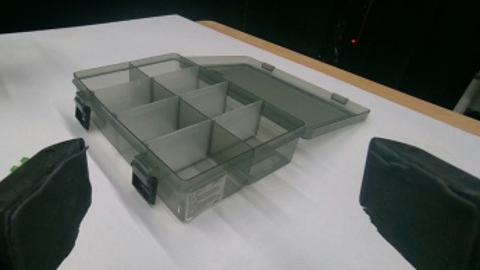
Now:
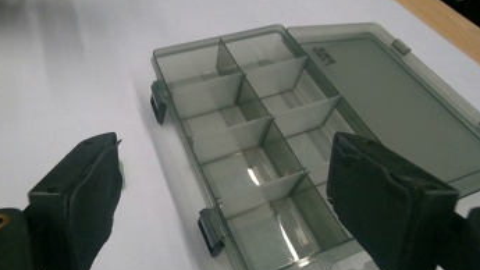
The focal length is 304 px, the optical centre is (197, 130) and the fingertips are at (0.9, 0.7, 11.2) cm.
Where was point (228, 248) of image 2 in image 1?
[162, 183]
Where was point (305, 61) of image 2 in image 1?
[198, 68]
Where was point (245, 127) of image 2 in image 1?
[159, 107]
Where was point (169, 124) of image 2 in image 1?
[94, 128]
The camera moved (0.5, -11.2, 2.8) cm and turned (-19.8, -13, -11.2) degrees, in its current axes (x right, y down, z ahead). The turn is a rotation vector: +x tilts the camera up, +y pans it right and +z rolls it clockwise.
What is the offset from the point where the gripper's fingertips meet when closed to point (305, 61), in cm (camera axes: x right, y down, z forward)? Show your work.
In image 1: (198, 68)
Lens distortion: small
Without the rotation = (198, 68) rotated by (19.8, 13, 11.2) degrees = (300, -50)
Shift in y = -50 - 61 = -111 px
Pixels from centre = -50 - 130 = -180 px
Depth = (focal length * move down - pixels from centre * move ahead) / shift = (304 * (-11.2) - (-180) * 2.8) / (-111) = (-3404.8 - (-504)) / (-111) = -2900.8 / (-111) = 26.1 cm
Right of the camera = (x - centre x) * depth / focal length = (305 - 197) * 26.1 / 304 = 9.3 cm
Down from the camera = (y - centre y) * depth / focal length = (61 - 130) * 26.1 / 304 = -5.9 cm
Offset = (right, down, depth) - fingertips = (9.3, -5.9, 26.1) - (0.9, 0.7, 11.2) = (8.4, -6.6, 14.9) cm
Between the fingers? no
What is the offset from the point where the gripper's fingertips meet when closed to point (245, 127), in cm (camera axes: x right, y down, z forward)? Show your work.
In image 1: (159, 107)
Lens distortion: small
Without the rotation = (159, 107) rotated by (19.8, 13, 11.2) degrees = (245, -7)
Shift in y = -7 - 127 = -134 px
Pixels from centre = -7 - 130 = -137 px
Depth = (focal length * move down - pixels from centre * move ahead) / shift = (304 * (-11.2) - (-137) * 2.8) / (-134) = (-3404.8 - (-383.6)) / (-134) = -3021.2 / (-134) = 22.5 cm
Right of the camera = (x - centre x) * depth / focal length = (245 - 197) * 22.5 / 304 = 3.6 cm
Down from the camera = (y - centre y) * depth / focal length = (127 - 130) * 22.5 / 304 = -0.2 cm
Offset = (right, down, depth) - fingertips = (3.6, -0.2, 22.5) - (0.9, 0.7, 11.2) = (2.7, -0.9, 11.3) cm
Between the fingers? no
